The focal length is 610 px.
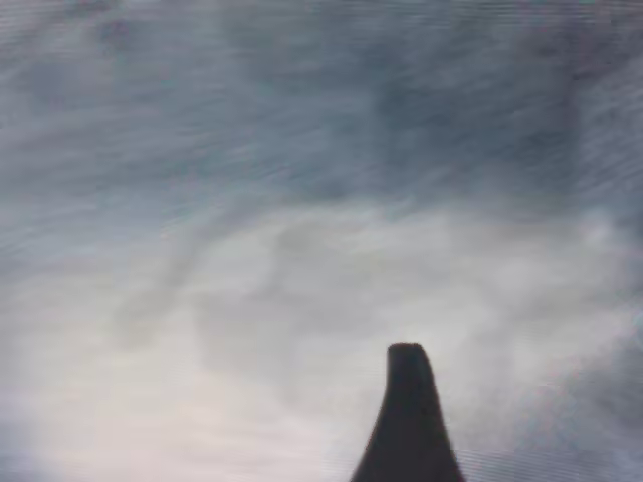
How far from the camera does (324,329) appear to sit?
17.0 centimetres

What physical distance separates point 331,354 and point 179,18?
3.84 inches

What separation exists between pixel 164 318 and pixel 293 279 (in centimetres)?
3.7

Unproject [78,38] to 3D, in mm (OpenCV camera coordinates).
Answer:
(-64, -54, 160)

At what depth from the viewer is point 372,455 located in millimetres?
87

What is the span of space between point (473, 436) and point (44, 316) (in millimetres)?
123

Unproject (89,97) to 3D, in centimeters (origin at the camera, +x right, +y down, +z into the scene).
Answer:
(-6.2, -3.9, 16.1)

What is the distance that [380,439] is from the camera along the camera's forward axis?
0.091m

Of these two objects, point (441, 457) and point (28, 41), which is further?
point (28, 41)

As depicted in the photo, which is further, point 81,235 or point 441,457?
point 81,235

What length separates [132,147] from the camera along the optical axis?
0.535 feet

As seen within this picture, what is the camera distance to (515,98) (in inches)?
6.30

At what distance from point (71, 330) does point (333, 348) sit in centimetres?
7.2

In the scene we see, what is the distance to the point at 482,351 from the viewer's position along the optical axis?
6.73 inches

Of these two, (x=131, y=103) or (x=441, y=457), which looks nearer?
(x=441, y=457)

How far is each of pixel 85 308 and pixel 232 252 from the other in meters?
0.043

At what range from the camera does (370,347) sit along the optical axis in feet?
0.560

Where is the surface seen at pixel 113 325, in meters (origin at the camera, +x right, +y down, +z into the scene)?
(-0.059, 0.022, 0.169)

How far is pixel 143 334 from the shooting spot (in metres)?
0.170

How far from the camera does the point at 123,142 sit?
0.534ft
